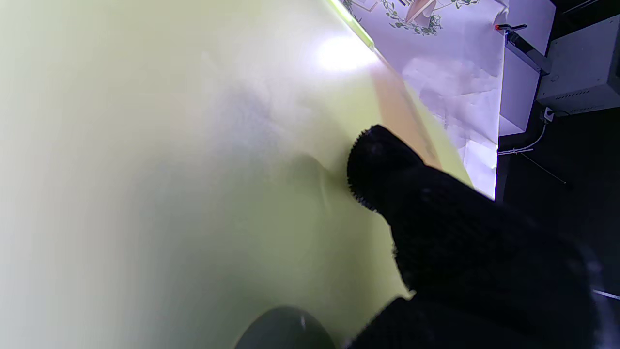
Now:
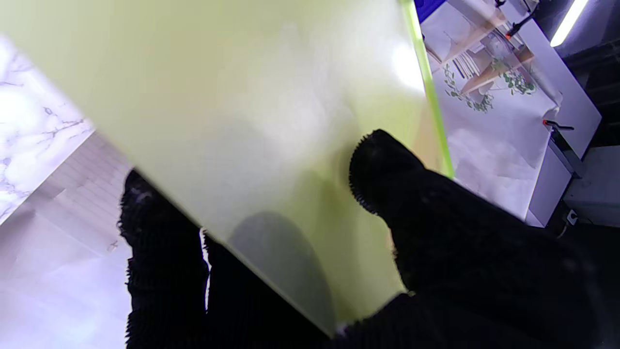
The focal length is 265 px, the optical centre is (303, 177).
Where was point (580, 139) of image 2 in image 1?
[538, 35]
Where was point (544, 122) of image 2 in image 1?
[496, 27]
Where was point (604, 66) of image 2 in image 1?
out of view
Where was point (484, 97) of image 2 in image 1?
[430, 19]
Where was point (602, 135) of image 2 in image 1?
[559, 25]
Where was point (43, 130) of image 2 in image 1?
out of view
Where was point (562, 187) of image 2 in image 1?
[532, 88]
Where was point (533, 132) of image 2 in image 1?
[487, 40]
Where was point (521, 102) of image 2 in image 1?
[469, 13]
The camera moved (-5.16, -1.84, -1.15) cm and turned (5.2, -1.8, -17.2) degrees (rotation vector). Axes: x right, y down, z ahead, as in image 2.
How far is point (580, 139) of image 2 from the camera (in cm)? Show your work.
In image 1: (538, 35)
Lens distortion: small
With the camera's turn undone = (538, 35) rotated by (-5.2, 1.8, 17.2) degrees = (574, 136)
Disparity in x = 574 − 580 = -6 px, too small to triangulate
Depth ≈ 176.2 cm
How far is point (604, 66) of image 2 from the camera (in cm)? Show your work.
In image 1: out of view, so can't triangulate
Depth ≈ 214.5 cm
